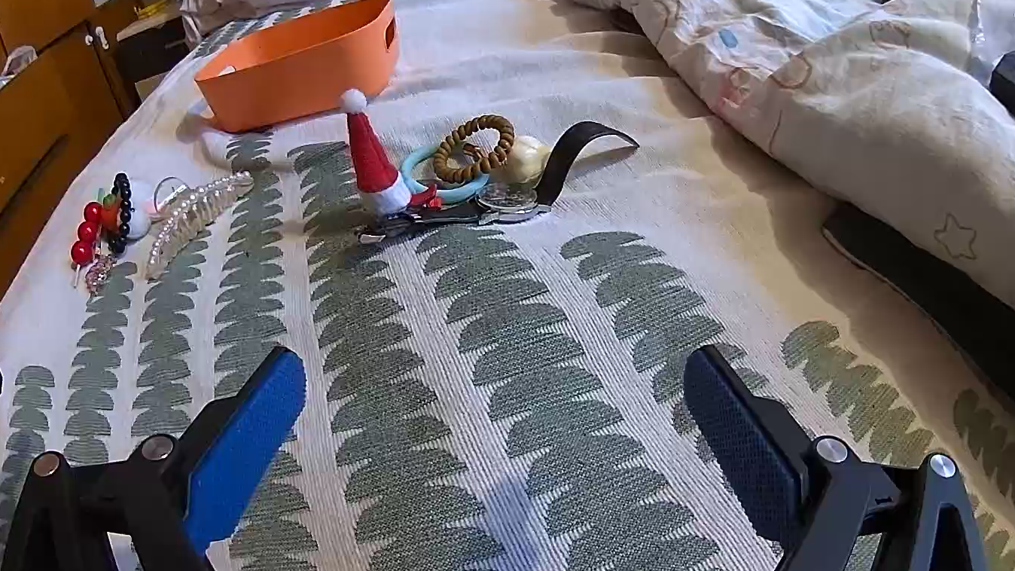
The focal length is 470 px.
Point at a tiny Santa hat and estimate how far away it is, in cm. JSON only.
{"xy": [382, 187], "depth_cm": 24.9}
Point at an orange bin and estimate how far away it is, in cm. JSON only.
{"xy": [290, 71], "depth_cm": 35.2}
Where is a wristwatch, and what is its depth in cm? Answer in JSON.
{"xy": [499, 203], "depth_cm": 26.5}
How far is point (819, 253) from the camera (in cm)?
23.2
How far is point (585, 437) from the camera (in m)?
0.16
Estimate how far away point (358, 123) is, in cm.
23.6
